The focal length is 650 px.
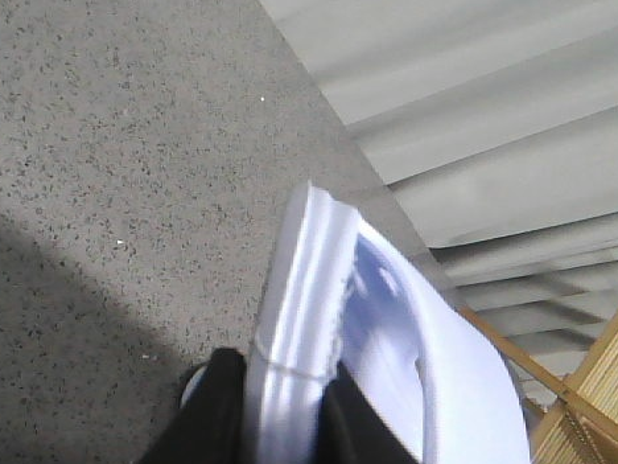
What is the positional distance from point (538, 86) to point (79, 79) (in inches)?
20.44

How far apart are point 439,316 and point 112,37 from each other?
1.009ft

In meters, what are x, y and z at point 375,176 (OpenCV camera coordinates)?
(0.082, -0.068, 0.801)

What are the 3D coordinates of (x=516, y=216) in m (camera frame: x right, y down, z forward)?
(0.281, -0.022, 0.899)

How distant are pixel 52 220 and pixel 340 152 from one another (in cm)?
43.5

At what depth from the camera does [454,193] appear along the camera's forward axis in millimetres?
863

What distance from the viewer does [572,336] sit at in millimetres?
1218

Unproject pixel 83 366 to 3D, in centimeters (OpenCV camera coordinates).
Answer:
(-10.5, 6.3, 30.3)

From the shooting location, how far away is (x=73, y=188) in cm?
32.2

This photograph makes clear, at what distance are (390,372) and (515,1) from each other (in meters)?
0.559

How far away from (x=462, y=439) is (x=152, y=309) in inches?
10.22

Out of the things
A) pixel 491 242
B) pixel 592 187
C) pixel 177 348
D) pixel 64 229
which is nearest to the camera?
pixel 64 229

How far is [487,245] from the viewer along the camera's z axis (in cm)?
102.9

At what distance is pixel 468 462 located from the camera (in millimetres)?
123

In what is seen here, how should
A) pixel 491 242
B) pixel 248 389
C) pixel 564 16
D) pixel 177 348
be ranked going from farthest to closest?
1. pixel 491 242
2. pixel 564 16
3. pixel 177 348
4. pixel 248 389

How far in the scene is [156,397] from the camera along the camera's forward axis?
13.59 inches

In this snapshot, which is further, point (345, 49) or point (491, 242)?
point (491, 242)

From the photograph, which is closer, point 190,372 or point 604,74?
point 190,372

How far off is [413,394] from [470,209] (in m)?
0.758

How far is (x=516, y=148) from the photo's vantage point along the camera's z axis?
0.815 m

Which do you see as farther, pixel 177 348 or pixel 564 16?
pixel 564 16

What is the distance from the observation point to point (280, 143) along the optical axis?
22.28 inches

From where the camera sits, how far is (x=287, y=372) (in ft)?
0.309
